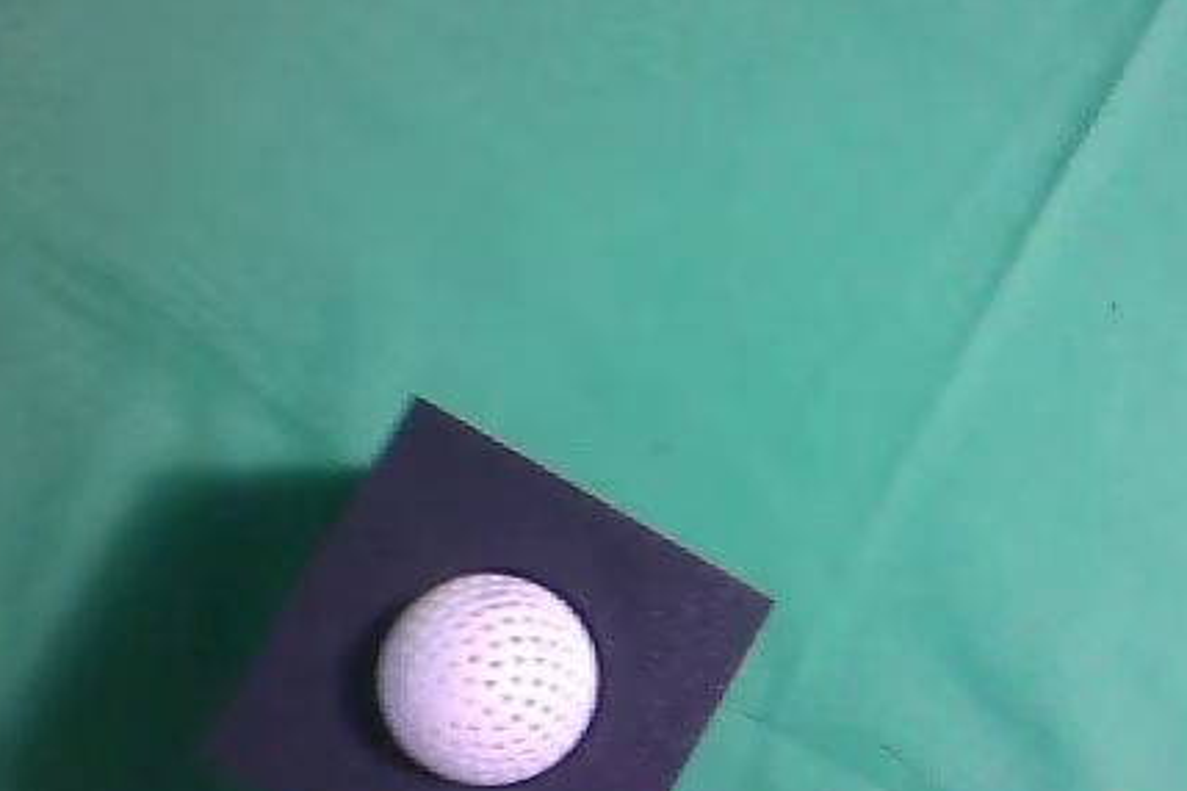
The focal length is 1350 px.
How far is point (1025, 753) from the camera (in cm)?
35.3
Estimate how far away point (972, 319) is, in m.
0.37
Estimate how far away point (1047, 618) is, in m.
0.36
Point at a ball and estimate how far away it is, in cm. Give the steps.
Location: (485, 678)
Opposite edges: (377, 680), (599, 680)
Span in the image = 599 - 377 = 222 px
Actual span ≈ 4.2 cm
Depth = focal length * actual span / span in the image = 1350 * 4.2 / 222 = 25.5 cm
